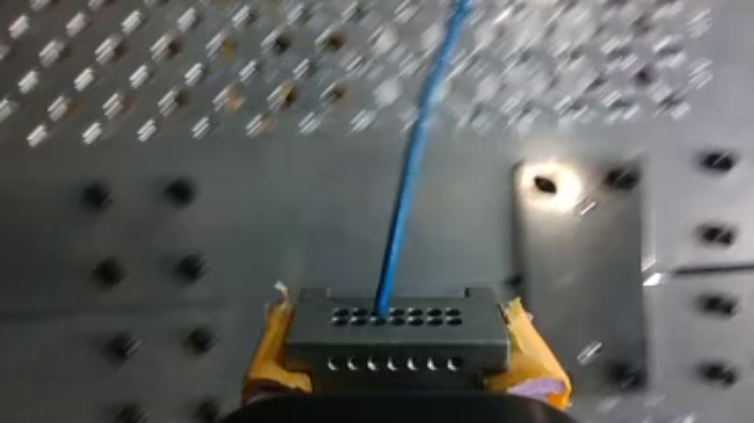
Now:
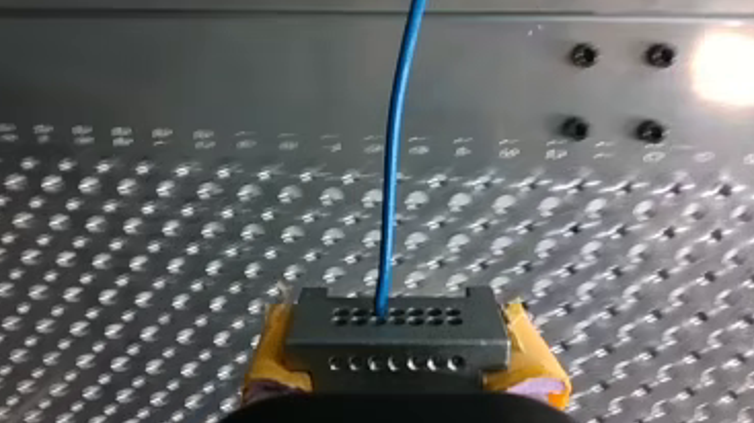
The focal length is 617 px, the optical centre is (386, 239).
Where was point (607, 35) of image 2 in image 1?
[135, 331]
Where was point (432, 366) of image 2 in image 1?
moved
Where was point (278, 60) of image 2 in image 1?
out of view
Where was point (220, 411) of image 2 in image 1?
out of view
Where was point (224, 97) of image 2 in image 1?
out of view
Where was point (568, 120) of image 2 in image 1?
[114, 416]
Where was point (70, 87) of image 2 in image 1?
out of view
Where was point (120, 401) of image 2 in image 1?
out of view
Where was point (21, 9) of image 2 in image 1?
out of view
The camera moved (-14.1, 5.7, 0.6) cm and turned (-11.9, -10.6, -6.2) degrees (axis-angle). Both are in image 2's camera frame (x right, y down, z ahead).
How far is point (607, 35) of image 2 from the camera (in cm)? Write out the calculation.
In image 1: (135, 331)
Lens distortion: small
Without the rotation = (135, 331) rotated by (11.9, 10.6, 6.2) degrees = (260, 181)
Parallax in x = 260 - 607 = -347 px
Pixels from centre = 260 - 386 = -126 px
Depth = (focal length · move right - pixels from centre · move ahead) / parallax = (617 · (-14.1) - (-126) · 0.6) / (-347) = (-8699.7 - (-75.6)) / (-347) = -8624.1 / (-347) = 24.9 cm
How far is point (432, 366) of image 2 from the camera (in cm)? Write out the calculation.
In image 1: it moved, so can't triangulate
Depth by eye ≈ 11.6 cm
